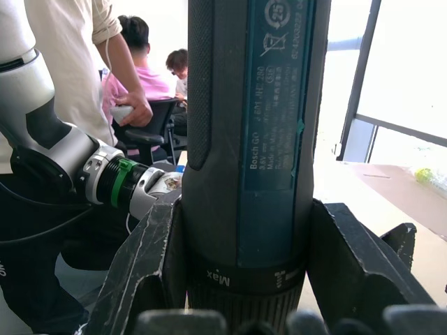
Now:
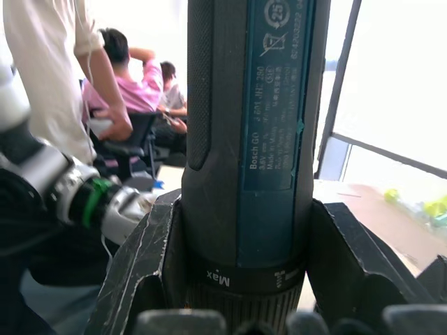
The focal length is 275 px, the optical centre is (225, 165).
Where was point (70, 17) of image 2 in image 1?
[88, 5]
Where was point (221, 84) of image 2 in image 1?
on the gripper
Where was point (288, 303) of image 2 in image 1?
on the gripper
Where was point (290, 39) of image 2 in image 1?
on the gripper
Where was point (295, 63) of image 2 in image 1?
on the gripper
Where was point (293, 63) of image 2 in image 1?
on the gripper
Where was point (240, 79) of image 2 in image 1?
on the gripper
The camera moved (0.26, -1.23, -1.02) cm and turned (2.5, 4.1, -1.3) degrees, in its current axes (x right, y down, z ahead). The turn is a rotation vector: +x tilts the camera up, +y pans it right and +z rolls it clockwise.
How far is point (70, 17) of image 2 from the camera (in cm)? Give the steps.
Match in image 1: (88, 5)
Lens distortion: small
Corrected for the turn = (88, 5) rotated by (-2.5, -4.1, 1.3) degrees = (70, 12)
Shift in y = 12 - 17 = -5 px, too small to triangulate
Depth ≈ 74.8 cm
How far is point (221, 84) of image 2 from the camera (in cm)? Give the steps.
Match in image 1: it moves with the camera, so can't triangulate
Depth ≈ 6.3 cm
